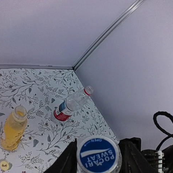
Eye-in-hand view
fingertip-to-blue cap near [97, 154] distance (mm) ... 19
